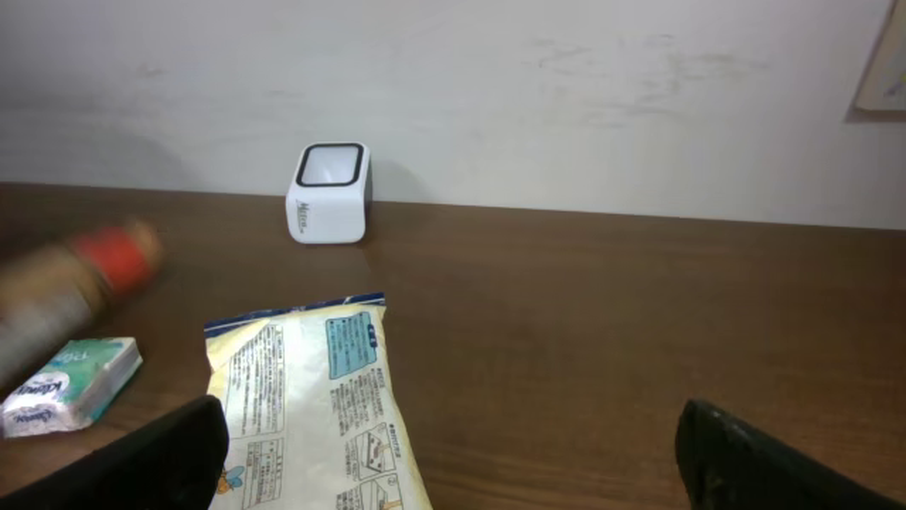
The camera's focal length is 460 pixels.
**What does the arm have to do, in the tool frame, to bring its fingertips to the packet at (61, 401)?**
left: 9.6 inches, down: 5.2 inches, forward: 5.8 inches

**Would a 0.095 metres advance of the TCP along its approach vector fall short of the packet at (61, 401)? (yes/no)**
yes

